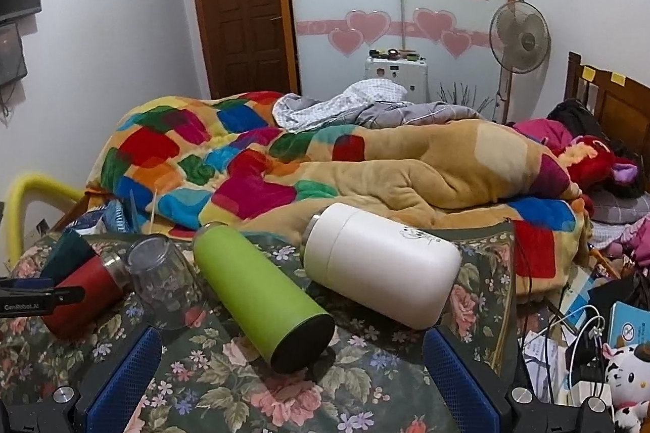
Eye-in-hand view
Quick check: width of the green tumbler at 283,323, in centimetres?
5.9 cm
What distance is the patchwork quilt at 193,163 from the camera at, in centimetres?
79.7 cm
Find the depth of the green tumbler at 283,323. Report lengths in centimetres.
22.8 cm
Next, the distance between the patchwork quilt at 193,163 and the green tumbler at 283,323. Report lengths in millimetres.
678 mm
